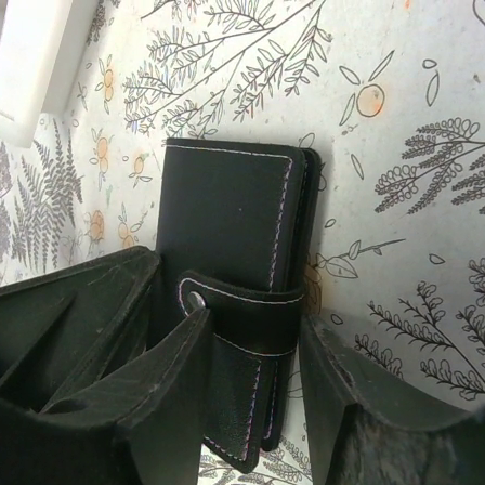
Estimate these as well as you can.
the black wallet @ (238, 188) separation from fingertips: 4.5 cm.
